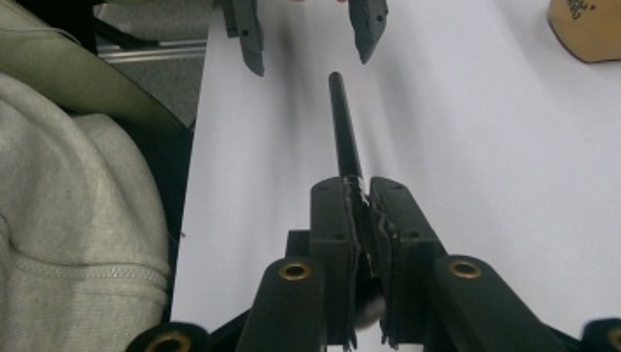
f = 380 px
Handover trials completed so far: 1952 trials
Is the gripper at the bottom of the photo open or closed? It is nearly closed, with its jaws pinched around a slim dark object.
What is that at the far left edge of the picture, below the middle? It looks like pale grey fabric with a stitched seam, probably part of someone's clothing.
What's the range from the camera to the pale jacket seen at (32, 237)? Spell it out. nine inches
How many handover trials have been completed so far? So far, 1952 trials have been completed.
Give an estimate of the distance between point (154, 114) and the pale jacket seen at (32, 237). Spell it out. eight inches
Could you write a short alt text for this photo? A black gripper holds a slim dark rod-like object over a white surface, with another pair of dark jaws facing it.
